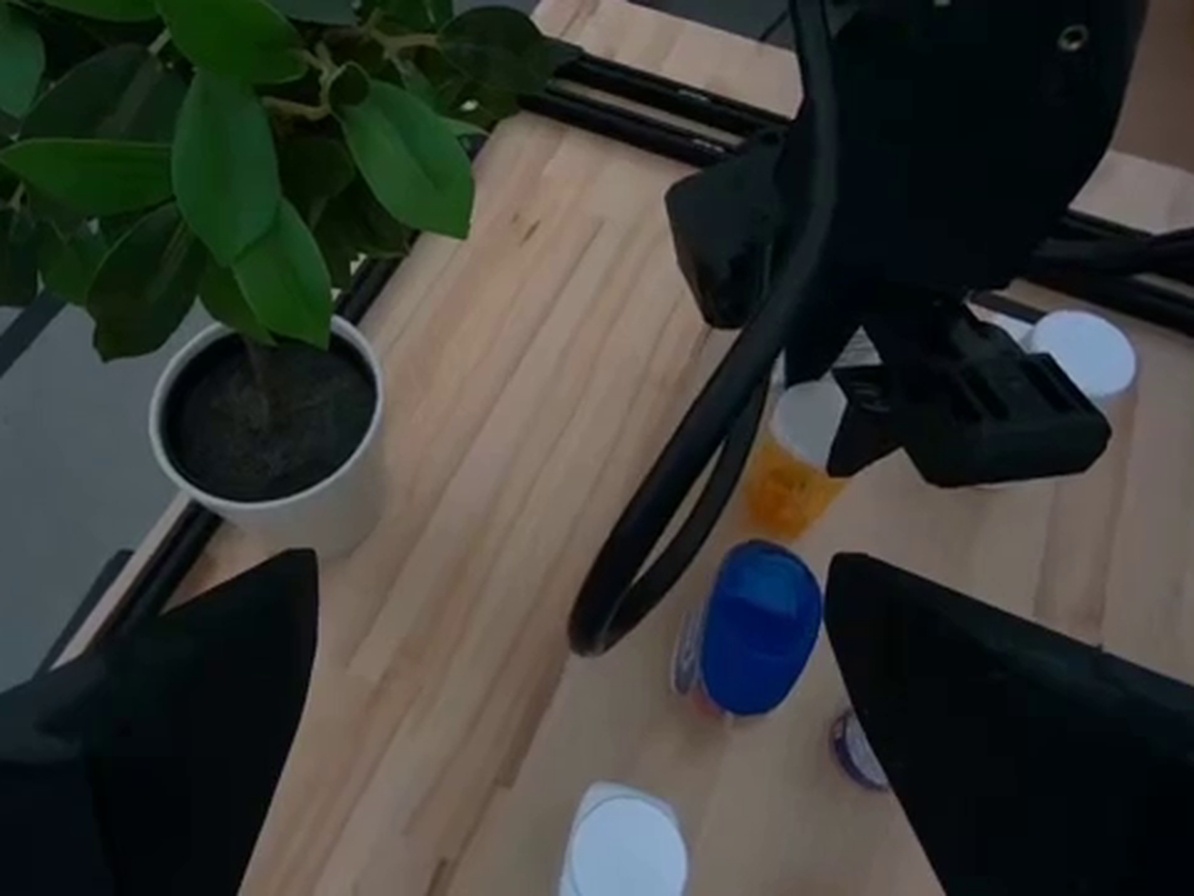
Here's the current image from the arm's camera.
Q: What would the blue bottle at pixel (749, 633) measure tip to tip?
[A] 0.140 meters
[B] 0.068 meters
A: B
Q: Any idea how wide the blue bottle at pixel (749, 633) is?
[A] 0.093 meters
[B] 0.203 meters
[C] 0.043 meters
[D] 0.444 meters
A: C
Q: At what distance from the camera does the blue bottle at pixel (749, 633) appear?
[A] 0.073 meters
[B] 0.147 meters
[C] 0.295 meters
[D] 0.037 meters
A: C
